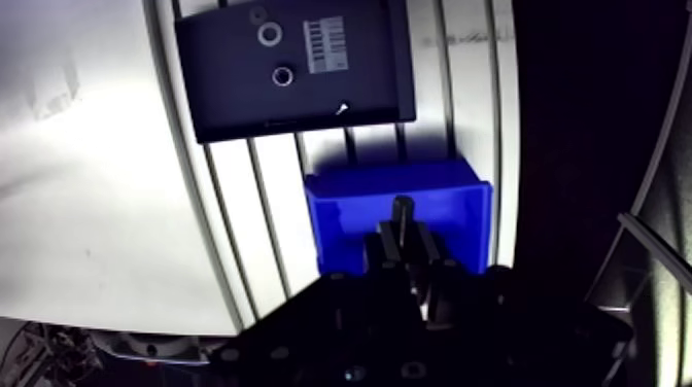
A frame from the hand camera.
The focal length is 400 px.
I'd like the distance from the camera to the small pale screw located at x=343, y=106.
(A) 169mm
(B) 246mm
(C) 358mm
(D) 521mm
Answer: C
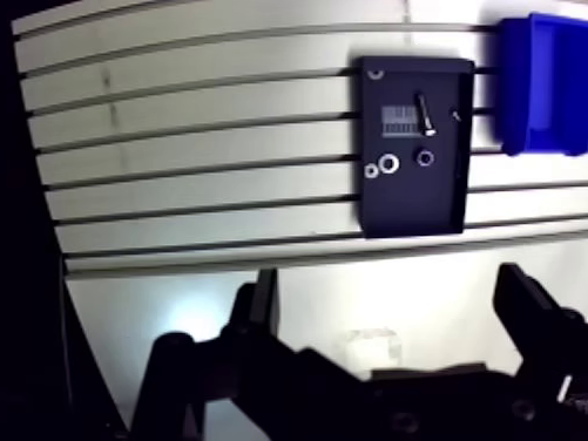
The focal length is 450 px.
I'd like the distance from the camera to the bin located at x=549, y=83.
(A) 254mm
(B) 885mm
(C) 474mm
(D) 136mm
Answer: C
